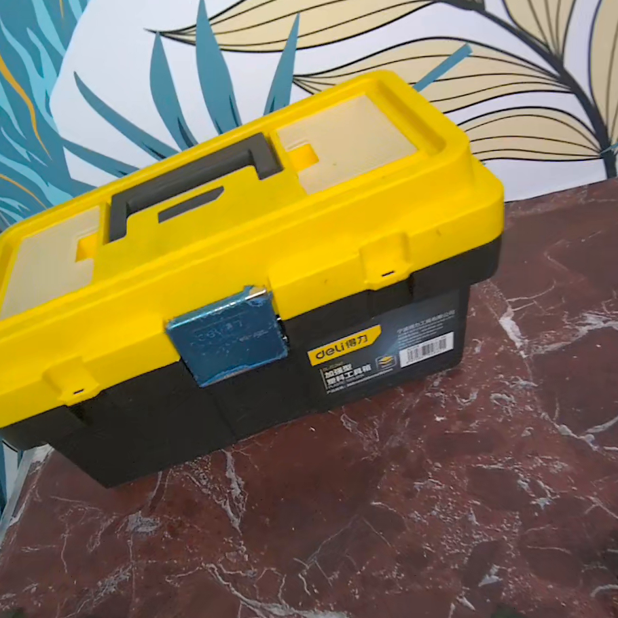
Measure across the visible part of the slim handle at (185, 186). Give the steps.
Actual size ≈ 12.7 cm
Edge pixels: (109, 218), (273, 150)
Size in pixels = √((273 − 109)² + (218 − 150)²) = 178 px
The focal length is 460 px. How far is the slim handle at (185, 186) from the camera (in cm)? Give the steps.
Distance = focal length × actual size / size in pixels = 460 × 12.7 / 178 = 32.8 cm
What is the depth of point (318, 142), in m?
0.31
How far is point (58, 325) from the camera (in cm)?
27.4
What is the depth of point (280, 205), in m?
0.28
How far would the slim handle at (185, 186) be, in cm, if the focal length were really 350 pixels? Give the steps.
Distance = focal length × actual size / size in pixels = 350 × 12.7 / 178 = 25.0 cm
